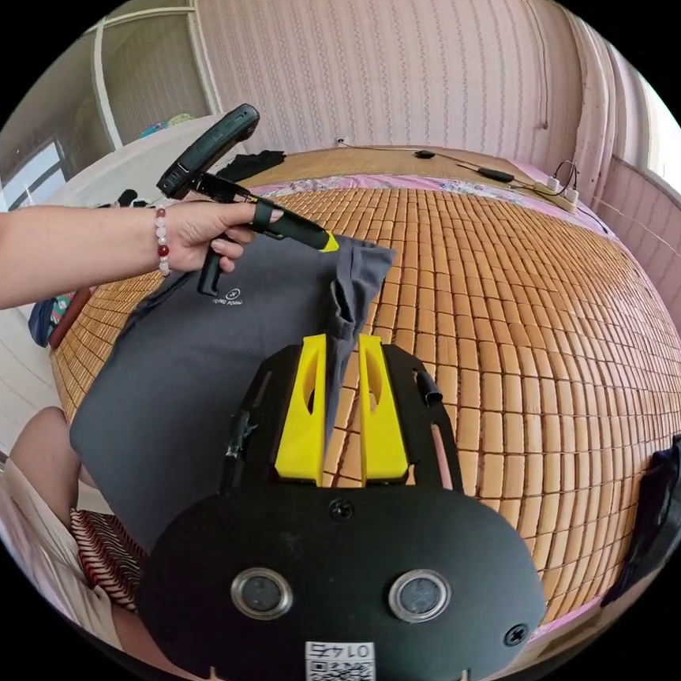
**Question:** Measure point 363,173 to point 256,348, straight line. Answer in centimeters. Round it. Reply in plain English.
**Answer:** As the crow flies, point 363,173 to point 256,348 is 84 cm.

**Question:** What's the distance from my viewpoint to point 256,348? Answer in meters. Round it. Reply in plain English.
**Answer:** Looking through the camera, point 256,348 is about 0.26 m away.

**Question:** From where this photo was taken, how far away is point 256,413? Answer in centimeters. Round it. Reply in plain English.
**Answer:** The camera sees point 256,413 at a depth of 8 cm.

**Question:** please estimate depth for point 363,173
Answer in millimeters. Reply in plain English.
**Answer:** Looking through the camera, point 363,173 is about 725 mm away.

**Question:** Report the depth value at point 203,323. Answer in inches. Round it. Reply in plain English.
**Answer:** In this image, the depth of point 203,323 is roughly 12 in.

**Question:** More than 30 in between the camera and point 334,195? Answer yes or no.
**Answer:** No.

